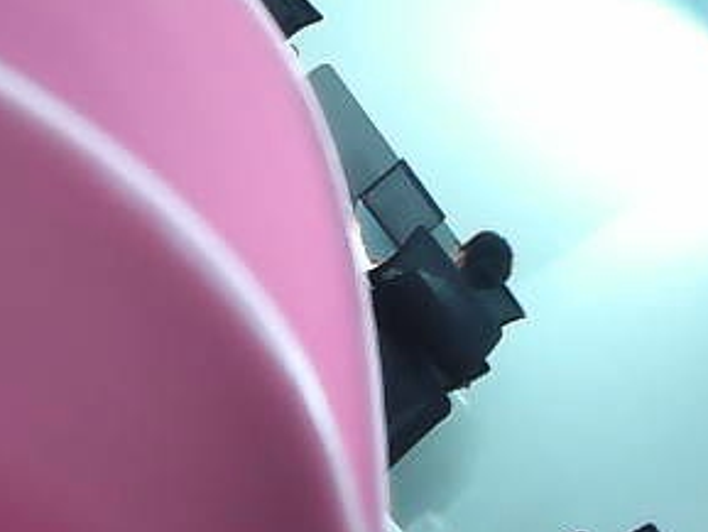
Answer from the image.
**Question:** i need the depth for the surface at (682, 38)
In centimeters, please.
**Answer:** 411.1cm

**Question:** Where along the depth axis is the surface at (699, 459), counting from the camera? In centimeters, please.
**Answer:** 349.4cm

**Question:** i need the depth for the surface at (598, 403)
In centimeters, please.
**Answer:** 378.4cm

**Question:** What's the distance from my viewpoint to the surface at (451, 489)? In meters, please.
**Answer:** 3.858m

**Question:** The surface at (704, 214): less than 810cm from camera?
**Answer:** yes

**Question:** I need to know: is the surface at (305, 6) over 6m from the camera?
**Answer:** no

